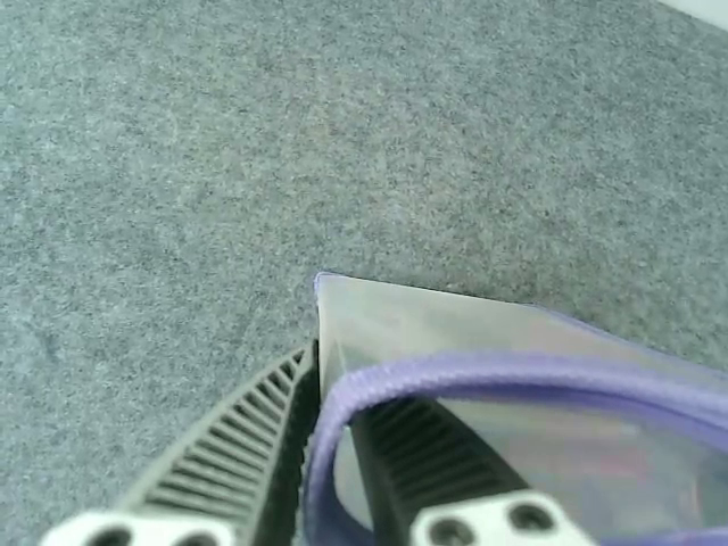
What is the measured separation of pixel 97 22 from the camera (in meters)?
0.322

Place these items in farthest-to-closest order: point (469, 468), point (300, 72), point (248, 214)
point (300, 72), point (248, 214), point (469, 468)

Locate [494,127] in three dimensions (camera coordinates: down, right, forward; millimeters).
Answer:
(-96, 87, 339)

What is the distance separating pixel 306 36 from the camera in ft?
1.113

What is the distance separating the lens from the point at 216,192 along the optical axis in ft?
0.988

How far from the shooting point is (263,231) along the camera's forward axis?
0.978ft

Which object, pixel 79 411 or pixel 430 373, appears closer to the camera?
pixel 430 373

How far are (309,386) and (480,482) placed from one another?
0.048m

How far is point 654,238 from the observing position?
332mm

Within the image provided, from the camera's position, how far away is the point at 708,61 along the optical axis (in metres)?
0.381

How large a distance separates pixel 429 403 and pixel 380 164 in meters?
0.231

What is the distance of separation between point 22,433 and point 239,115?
0.209m

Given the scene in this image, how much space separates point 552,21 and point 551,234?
0.545 feet

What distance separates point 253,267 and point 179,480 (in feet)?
0.701

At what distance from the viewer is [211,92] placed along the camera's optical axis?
0.319 meters

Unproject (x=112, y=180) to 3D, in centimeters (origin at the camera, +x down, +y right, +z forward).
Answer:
(-5.3, -14.3, 29.5)

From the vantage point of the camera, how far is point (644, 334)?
312mm

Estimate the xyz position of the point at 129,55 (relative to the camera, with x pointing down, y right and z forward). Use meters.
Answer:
(-0.135, -0.144, 0.318)

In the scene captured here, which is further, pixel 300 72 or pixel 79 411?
pixel 300 72

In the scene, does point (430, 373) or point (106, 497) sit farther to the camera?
point (106, 497)

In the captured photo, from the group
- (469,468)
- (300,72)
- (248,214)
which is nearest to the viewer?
(469,468)

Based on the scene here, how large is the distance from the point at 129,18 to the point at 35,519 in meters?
0.290

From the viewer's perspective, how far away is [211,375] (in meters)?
0.272
